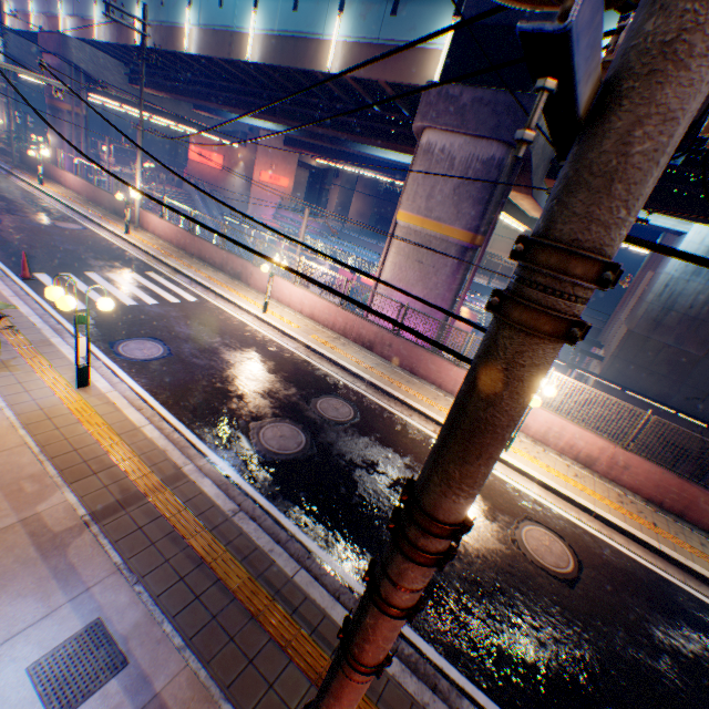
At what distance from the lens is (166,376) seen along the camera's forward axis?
354 inches

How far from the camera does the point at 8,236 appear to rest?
47.1 feet

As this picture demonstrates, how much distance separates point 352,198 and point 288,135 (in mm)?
40948

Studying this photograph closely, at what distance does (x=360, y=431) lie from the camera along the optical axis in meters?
9.23

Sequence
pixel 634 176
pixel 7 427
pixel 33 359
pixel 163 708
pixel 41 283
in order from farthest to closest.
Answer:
1. pixel 41 283
2. pixel 33 359
3. pixel 7 427
4. pixel 163 708
5. pixel 634 176

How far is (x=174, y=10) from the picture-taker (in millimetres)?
18969

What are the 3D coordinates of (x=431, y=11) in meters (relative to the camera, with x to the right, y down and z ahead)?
(2.67, -11.90, 12.30)

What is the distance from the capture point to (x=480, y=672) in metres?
4.93

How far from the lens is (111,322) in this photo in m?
10.6

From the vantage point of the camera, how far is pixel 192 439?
732 cm

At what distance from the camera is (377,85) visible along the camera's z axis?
1515 centimetres

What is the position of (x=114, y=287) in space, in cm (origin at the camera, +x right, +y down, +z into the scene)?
(-871, -243, 1287)

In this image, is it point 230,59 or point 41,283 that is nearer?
point 41,283

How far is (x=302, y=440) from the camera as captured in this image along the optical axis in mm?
8266

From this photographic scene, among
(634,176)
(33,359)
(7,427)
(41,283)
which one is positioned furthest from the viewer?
(41,283)

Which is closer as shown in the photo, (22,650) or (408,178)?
(22,650)

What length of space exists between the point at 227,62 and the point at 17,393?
20.5 m

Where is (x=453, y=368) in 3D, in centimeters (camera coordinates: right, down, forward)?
(334, 47, 1195)

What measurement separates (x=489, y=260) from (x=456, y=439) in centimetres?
5788

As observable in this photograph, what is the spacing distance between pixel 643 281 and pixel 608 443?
16436 millimetres

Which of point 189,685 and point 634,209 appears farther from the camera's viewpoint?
point 189,685

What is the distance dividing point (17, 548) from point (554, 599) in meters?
8.29

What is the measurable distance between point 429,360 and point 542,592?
7.28 meters
